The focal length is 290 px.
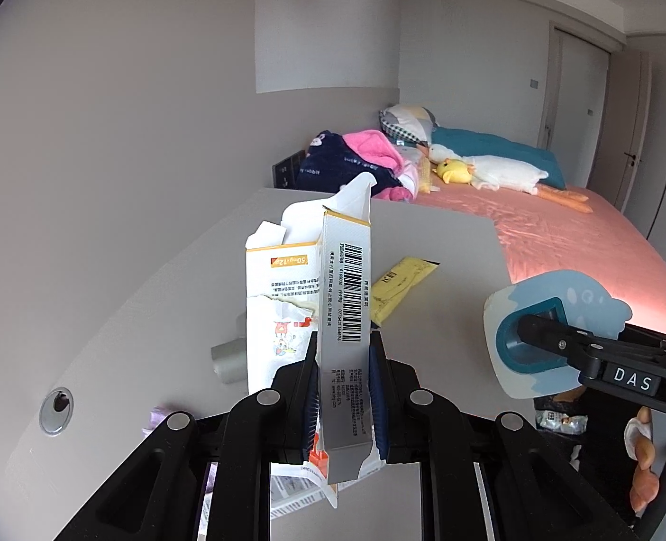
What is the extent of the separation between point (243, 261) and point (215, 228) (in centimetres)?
13.6

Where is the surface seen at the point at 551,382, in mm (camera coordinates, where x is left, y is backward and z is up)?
(-143, -142, -73)

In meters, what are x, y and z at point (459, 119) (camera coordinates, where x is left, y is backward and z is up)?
(-1.268, -2.512, 1.560)

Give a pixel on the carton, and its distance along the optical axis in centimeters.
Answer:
(346, 302), 10.8 centimeters

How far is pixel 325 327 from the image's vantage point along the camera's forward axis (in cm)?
10.2

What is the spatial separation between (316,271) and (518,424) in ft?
0.340

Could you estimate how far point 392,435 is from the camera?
0.065 metres

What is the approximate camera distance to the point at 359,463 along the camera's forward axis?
0.099 metres

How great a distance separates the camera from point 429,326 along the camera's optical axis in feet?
0.977

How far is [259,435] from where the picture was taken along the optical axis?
61mm

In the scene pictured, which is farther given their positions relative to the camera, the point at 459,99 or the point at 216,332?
the point at 459,99

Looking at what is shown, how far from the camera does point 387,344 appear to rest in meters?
0.281

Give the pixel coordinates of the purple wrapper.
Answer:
(159, 418)

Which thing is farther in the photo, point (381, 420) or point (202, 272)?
point (202, 272)

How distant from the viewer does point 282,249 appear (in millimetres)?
138

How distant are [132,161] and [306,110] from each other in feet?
1.893

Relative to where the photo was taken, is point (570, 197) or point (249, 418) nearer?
point (249, 418)

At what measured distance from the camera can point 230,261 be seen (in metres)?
0.402

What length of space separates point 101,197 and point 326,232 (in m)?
0.331
